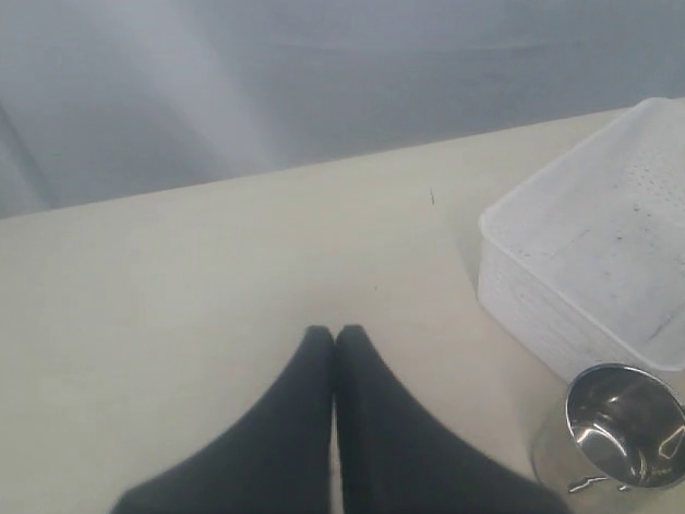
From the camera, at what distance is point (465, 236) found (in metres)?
0.480

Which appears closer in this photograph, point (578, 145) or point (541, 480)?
point (541, 480)

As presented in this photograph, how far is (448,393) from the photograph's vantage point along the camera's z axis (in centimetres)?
39.1

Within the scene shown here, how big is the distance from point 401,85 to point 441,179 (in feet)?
1.133

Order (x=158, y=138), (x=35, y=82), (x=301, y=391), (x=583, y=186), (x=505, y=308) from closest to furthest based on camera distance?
(x=301, y=391), (x=505, y=308), (x=583, y=186), (x=35, y=82), (x=158, y=138)

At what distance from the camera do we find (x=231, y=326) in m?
0.439

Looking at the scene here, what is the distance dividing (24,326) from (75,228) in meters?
0.110

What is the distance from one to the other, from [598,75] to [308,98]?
46.9 cm

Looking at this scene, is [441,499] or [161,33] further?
[161,33]

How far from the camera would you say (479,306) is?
43.3 centimetres

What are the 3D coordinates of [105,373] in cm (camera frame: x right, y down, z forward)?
(-18.2, 8.9, 42.0)

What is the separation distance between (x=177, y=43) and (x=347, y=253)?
40.5 cm

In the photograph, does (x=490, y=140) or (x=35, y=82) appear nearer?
(x=490, y=140)

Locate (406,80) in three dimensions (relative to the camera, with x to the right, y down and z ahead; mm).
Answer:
(98, -270, 813)

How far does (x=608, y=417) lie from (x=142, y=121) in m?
0.672

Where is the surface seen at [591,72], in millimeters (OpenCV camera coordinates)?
(397, -294, 855)

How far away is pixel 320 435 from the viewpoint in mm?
73

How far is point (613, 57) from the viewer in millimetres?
838

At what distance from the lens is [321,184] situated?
536mm

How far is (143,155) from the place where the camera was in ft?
2.596

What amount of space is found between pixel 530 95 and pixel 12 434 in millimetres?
824

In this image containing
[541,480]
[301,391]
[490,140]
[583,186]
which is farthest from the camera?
[490,140]

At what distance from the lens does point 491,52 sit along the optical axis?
803 mm
